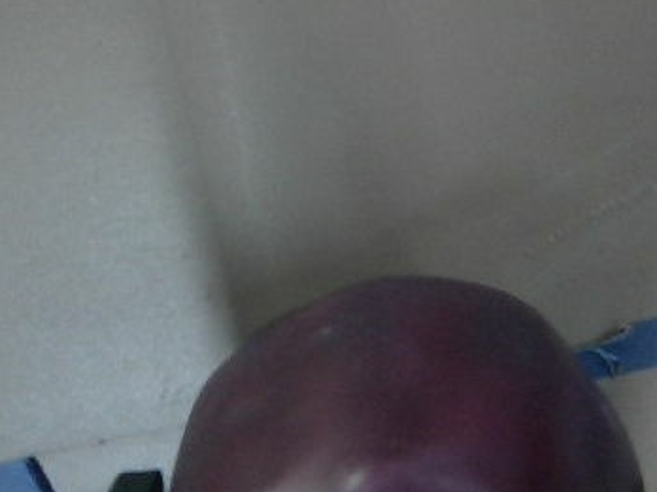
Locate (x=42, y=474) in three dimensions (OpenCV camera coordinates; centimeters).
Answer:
(-5.9, 4.7, 19.0)

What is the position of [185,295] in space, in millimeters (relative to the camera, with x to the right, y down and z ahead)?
(-29, 10, 180)

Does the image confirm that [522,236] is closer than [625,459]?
No

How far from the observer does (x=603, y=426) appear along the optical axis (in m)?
0.132

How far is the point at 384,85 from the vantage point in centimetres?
16.8

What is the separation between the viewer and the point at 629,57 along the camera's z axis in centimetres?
16.3

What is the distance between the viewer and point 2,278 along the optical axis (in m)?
0.182

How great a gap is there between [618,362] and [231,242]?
0.265 ft

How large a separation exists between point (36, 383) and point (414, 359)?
0.313ft

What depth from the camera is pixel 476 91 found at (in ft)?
0.548

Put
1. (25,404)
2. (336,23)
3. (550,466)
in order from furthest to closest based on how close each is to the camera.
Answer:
(25,404) → (336,23) → (550,466)

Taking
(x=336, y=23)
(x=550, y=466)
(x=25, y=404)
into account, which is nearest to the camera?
(x=550, y=466)

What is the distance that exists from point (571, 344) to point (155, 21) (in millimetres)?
104

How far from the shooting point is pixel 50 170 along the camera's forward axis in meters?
0.177

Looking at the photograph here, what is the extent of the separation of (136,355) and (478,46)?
93mm

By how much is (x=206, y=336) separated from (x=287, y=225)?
28mm

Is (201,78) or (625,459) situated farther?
(201,78)

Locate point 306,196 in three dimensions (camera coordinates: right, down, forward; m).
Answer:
(-0.004, -0.010, 0.174)

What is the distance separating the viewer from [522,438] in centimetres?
11.9

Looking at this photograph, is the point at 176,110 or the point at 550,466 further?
the point at 176,110

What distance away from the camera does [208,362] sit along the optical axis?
18.2cm

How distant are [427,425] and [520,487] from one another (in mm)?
14

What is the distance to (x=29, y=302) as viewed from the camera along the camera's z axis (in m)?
0.183
